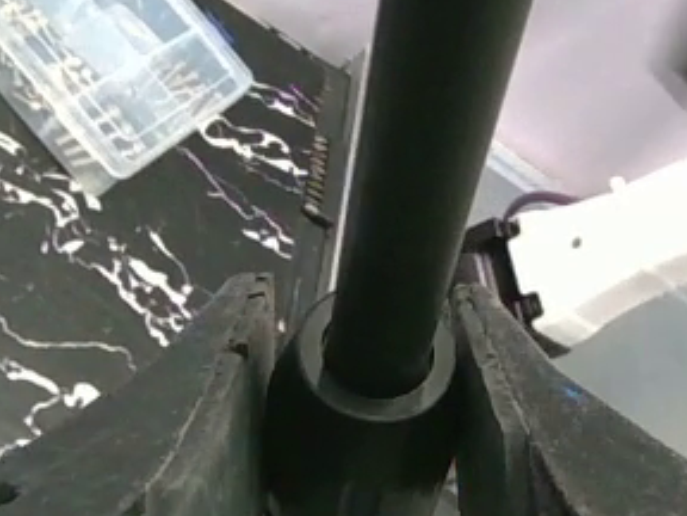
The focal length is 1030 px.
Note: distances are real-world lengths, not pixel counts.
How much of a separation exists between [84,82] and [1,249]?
0.103 meters

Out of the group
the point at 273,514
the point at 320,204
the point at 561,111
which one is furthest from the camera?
the point at 561,111

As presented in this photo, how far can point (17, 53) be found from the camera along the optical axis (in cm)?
54.9

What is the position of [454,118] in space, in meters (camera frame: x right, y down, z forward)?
(0.010, -0.012, 0.090)

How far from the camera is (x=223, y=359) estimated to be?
11.0 cm

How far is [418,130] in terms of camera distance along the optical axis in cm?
9.1

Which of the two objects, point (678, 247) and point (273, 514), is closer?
point (273, 514)

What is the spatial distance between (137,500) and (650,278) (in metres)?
0.477

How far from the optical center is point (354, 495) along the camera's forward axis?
0.123 m

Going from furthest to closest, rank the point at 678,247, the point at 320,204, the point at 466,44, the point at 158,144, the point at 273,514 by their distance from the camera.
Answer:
the point at 320,204
the point at 158,144
the point at 678,247
the point at 273,514
the point at 466,44

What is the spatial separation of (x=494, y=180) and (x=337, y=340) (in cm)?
75.1

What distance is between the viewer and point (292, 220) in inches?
26.88

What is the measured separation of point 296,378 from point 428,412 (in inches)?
0.60

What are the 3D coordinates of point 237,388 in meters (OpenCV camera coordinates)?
(-0.011, 0.013, 0.105)

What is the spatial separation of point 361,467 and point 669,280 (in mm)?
432

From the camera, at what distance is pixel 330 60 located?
0.823m

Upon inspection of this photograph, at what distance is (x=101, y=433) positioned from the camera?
0.091 m

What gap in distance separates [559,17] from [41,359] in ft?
1.536

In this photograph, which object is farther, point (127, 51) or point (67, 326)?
point (127, 51)

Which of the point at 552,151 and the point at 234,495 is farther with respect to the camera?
the point at 552,151

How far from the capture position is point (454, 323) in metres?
0.125

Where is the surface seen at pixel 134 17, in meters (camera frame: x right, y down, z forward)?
(-0.123, -0.142, 0.603)

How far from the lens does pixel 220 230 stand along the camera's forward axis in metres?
0.638
